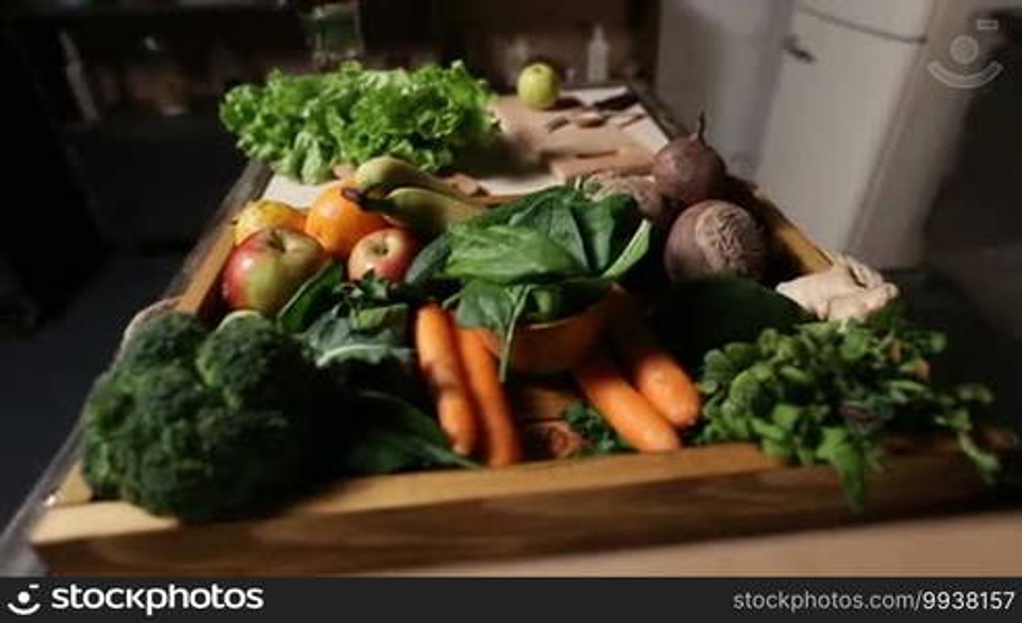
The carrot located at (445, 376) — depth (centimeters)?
Around 69.6 centimeters
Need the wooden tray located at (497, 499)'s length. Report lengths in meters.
Around 0.569 meters
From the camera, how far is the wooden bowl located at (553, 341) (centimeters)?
Around 68.9 centimeters
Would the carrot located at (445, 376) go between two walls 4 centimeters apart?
Yes
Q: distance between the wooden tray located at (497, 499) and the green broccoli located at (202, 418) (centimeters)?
Around 17.9 centimeters
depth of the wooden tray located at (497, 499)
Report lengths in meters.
Around 0.610 meters
